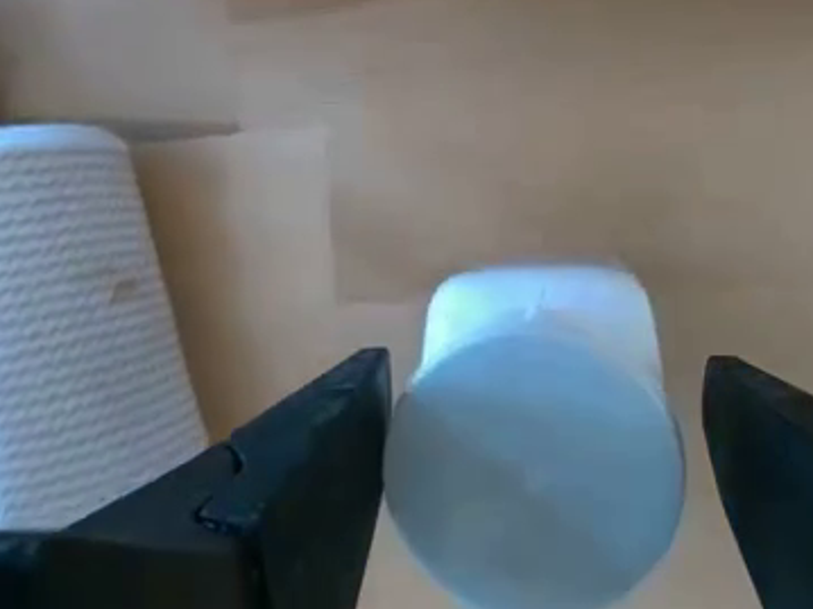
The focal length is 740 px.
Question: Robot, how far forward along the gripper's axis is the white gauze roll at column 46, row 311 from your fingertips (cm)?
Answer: 4.3 cm.

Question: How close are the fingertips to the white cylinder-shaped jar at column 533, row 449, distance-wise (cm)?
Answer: 1.8 cm.

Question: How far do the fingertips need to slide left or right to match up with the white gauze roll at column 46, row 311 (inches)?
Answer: 4.1 in to the left.

